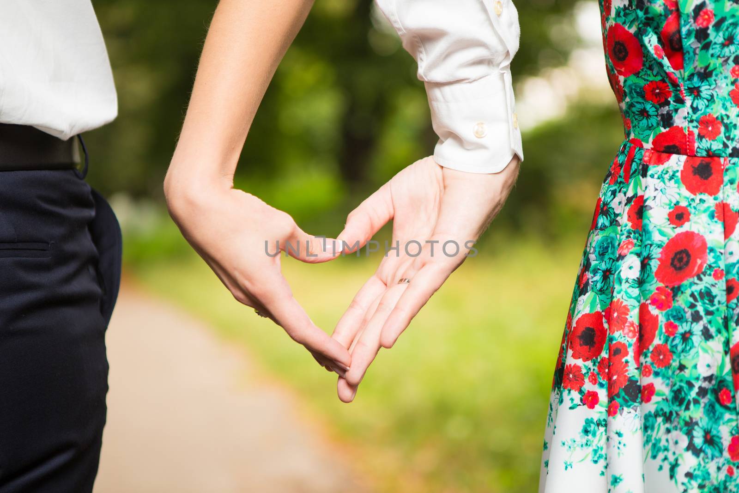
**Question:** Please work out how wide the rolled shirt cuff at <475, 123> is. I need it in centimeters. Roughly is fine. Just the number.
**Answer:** 7

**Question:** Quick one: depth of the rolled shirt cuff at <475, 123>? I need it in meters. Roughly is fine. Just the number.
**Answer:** 0.69

